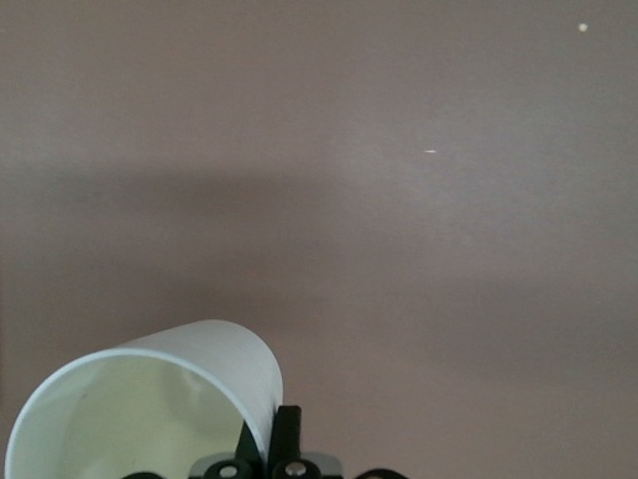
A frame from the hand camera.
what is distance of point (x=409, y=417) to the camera The camera is 14.2in from point (x=409, y=417).
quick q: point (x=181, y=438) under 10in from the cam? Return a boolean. true
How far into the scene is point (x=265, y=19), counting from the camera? Somewhere near 13.1in.
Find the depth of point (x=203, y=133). Somewhere near 13.5in.
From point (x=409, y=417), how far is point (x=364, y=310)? Straight line: 3.6in.
